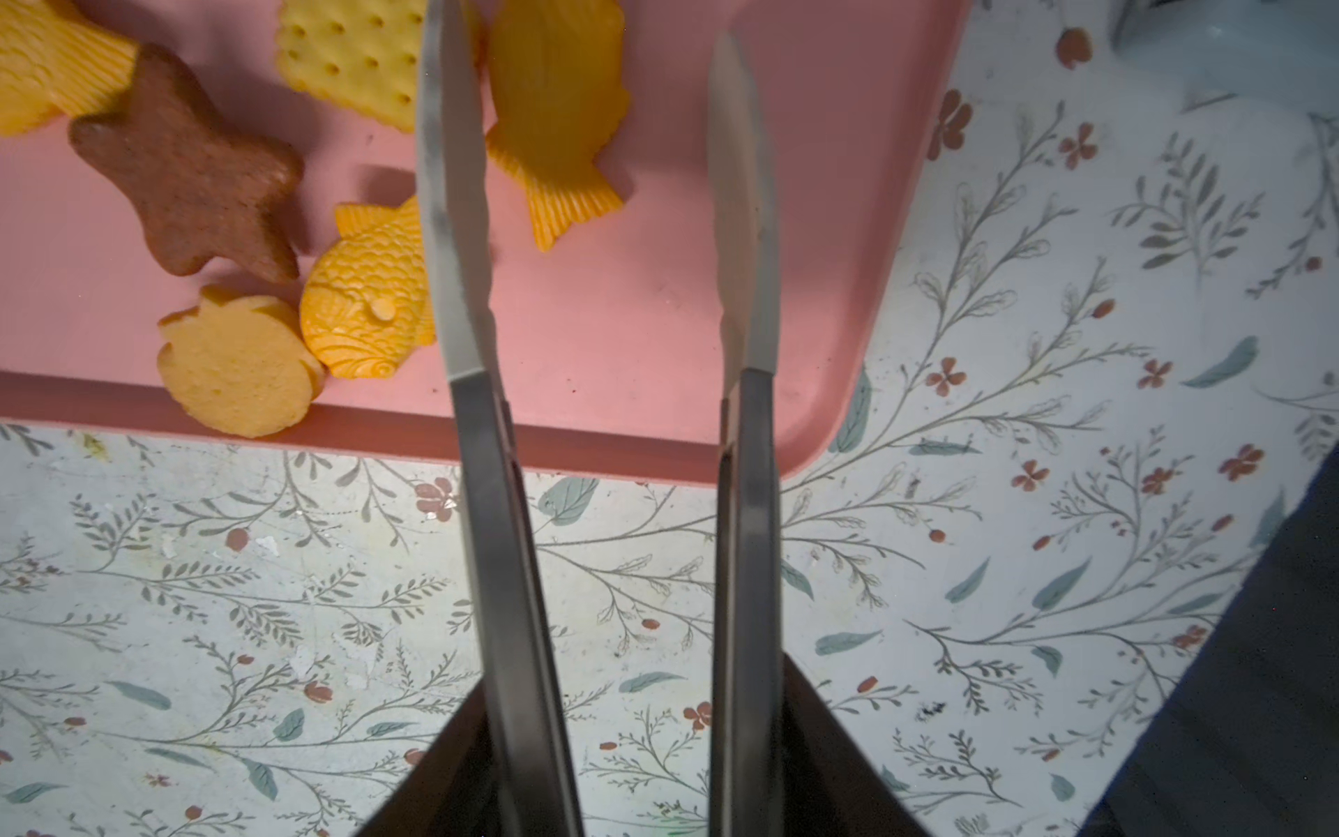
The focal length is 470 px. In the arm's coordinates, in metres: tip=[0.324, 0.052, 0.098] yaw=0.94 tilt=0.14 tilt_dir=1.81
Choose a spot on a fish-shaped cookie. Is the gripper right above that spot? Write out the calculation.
Fish-shaped cookie: at (361, 319)
Going straight down, the gripper lands at: (633, 487)
Error right in the image ≈ -0.077 m
Error up in the image ≈ 0.056 m
Image right, in the arm's axes = (cos(yaw), sin(yaw)) = (cos(0.94), sin(0.94)) = (0.590, 0.808)
Image up, in the arm's axes = (-sin(yaw), cos(yaw)) = (-0.808, 0.590)
Move = error right × image right + error up × image up = -0.077 × (0.590, 0.808) + 0.056 × (-0.808, 0.590) = (-0.091, -0.029) m
New position = tip + move = (0.324, 0.052) + (-0.091, -0.029) = (0.233, 0.023) m
Length of the move = √((-0.091)² + (-0.029)²) = 0.096 m
Lined up (within 0.02 m)? 0.096 ≥ 0.02, so no
